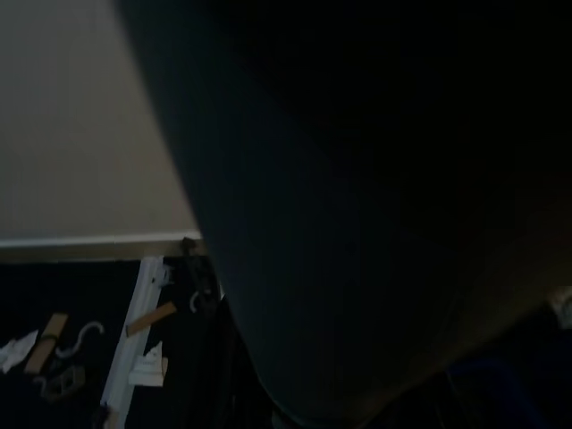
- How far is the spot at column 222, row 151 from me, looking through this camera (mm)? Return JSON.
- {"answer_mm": 49}
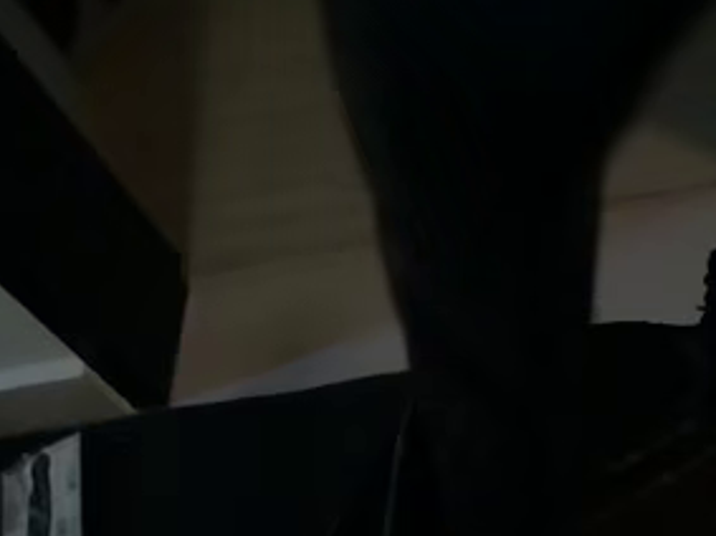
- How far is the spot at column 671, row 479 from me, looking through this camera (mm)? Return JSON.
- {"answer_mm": 63}
